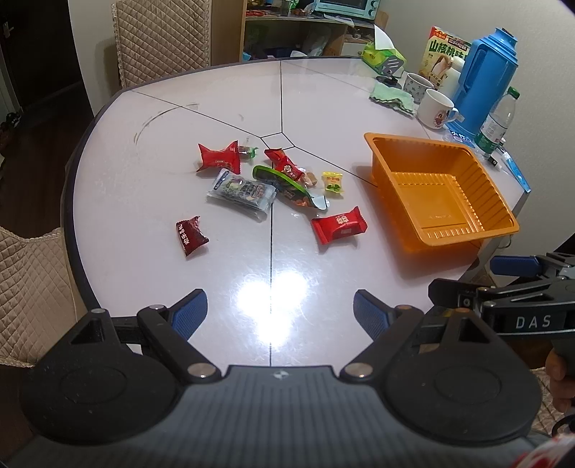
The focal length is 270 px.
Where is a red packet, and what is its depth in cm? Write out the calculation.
Location: (339, 224)
Edges: (315, 233), (363, 217)
Apparent span = √((363 - 315)² + (233 - 217)²) = 51 px
Physical span ≈ 6.7 cm
Distance = focal length · physical span / apparent span = 270 · 6.7 / 51 = 35.5 cm
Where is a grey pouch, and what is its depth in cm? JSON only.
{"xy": [242, 193], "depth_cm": 34.9}
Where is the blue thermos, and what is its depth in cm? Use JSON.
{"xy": [485, 76], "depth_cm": 44.6}
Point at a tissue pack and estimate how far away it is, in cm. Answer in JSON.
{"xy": [383, 54], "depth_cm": 69.7}
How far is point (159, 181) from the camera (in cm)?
37.5
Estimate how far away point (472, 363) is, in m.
0.052
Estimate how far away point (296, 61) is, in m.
0.699
